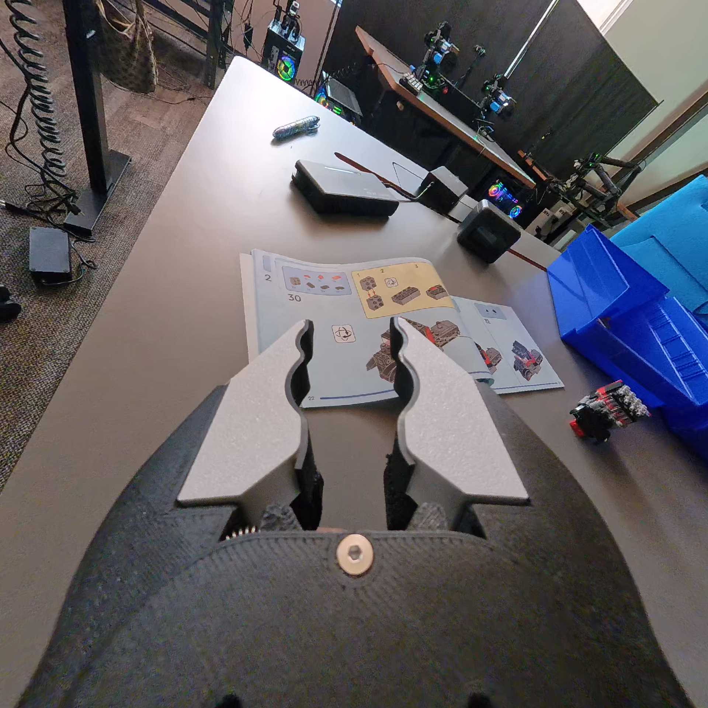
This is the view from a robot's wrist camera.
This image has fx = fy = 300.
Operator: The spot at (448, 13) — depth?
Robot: 258.1 cm.
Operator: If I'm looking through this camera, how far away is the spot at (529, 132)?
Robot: 349.0 cm.
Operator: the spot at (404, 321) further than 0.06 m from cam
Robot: Yes.
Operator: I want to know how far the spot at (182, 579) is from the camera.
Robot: 4.7 cm.
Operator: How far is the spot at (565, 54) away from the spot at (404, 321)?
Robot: 464.9 cm.
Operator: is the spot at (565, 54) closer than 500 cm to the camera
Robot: Yes.
